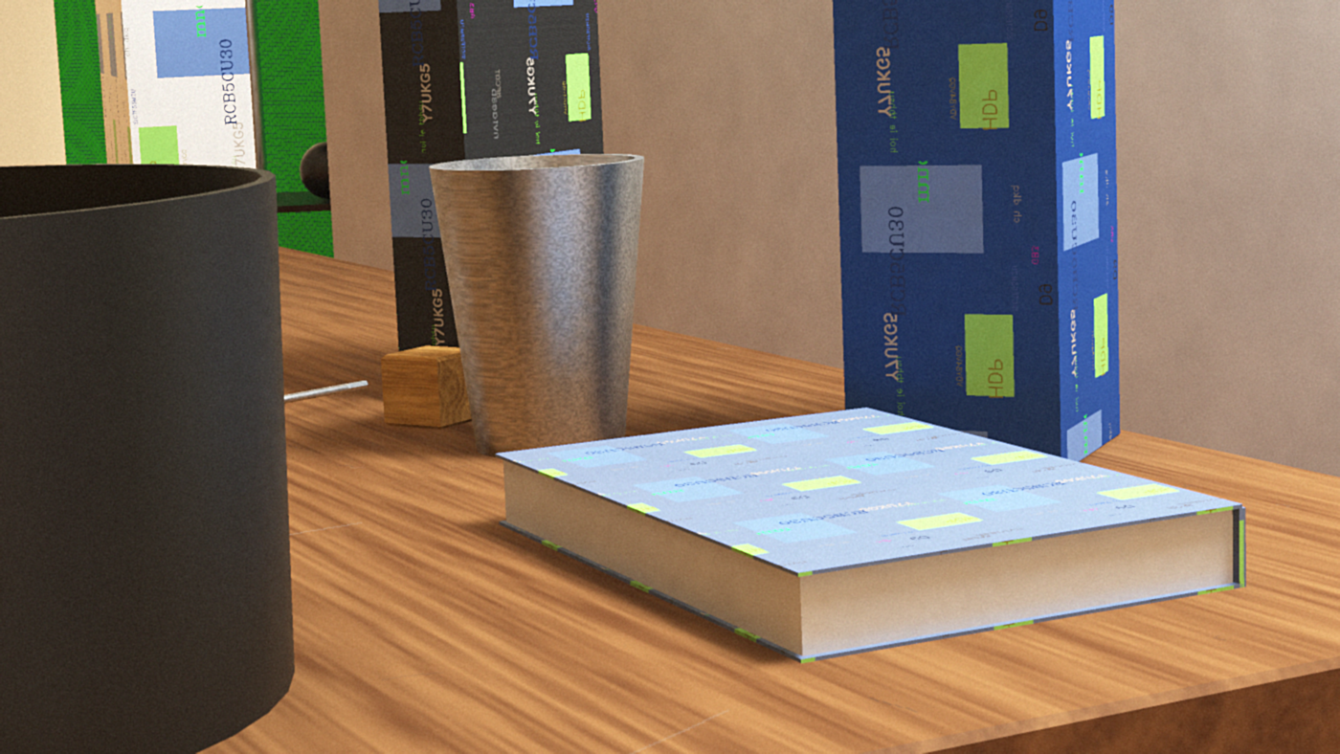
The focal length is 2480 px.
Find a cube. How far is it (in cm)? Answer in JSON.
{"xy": [425, 388], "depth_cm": 89.7}
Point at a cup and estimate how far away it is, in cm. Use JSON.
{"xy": [543, 292], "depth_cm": 81.6}
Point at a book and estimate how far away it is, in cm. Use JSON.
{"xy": [868, 529], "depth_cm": 60.4}
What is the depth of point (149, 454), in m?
0.497
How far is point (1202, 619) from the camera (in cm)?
59.0
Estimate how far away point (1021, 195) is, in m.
0.760
